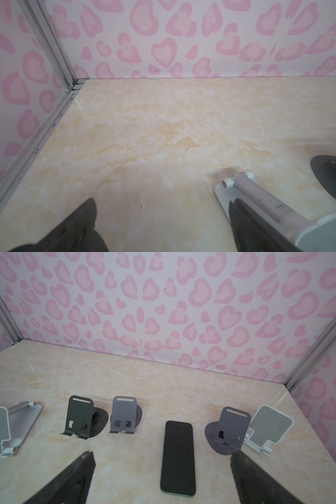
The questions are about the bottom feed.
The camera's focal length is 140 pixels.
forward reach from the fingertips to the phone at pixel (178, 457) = 14 centimeters.
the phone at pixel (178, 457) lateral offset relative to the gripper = Right by 4 centimeters.
